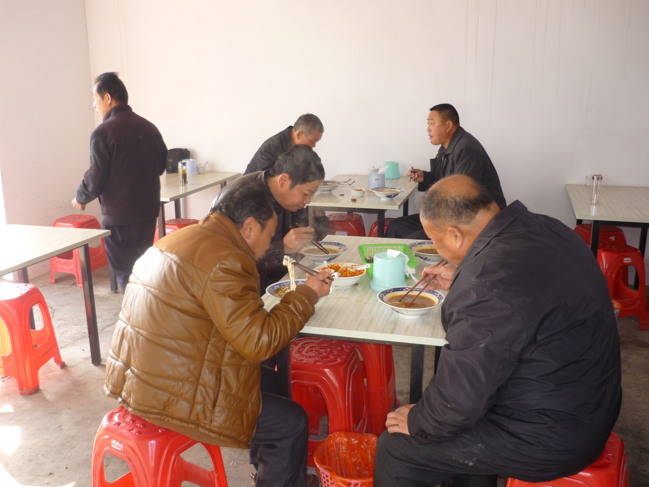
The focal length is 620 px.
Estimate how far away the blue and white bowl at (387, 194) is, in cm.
414.0
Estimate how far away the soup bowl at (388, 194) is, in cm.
414.0
